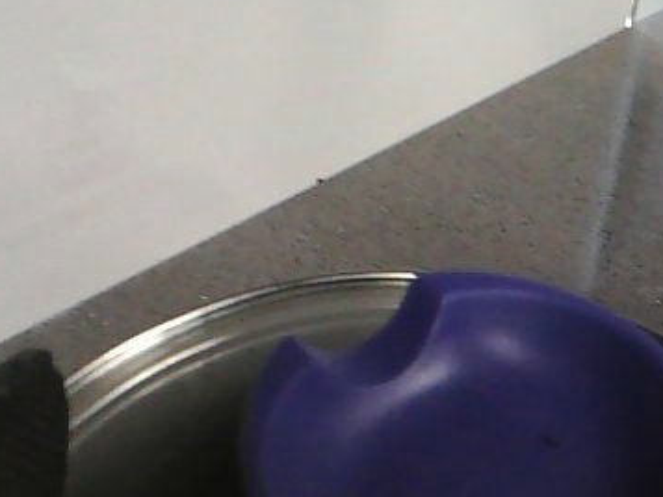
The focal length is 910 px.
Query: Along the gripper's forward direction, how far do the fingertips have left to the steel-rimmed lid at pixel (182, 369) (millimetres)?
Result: 65 millimetres
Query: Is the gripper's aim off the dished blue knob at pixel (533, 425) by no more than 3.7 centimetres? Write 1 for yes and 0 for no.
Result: 1
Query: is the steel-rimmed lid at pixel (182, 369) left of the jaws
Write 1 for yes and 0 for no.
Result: 1
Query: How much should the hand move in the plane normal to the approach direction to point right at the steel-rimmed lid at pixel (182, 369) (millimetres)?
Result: left 48 millimetres, down 34 millimetres
